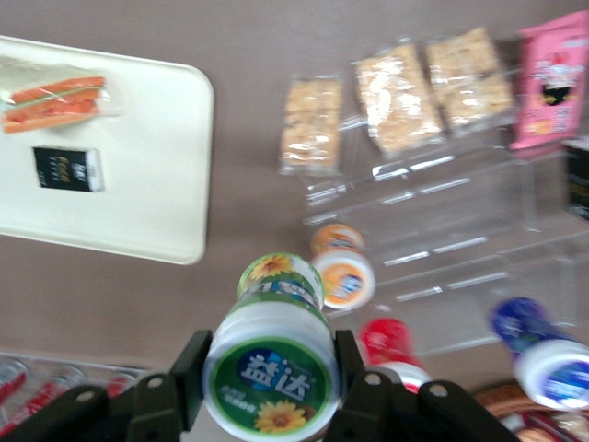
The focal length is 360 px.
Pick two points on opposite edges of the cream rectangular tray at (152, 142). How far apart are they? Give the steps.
Physical size ≈ 27.6 cm
Opposite edges: (85, 248), (116, 54)
Size in pixels = sqrt((116 - 85)^2 + (248 - 54)^2) = 196 px
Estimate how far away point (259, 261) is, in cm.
21.0
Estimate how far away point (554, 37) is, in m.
0.33
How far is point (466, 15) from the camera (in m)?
0.39
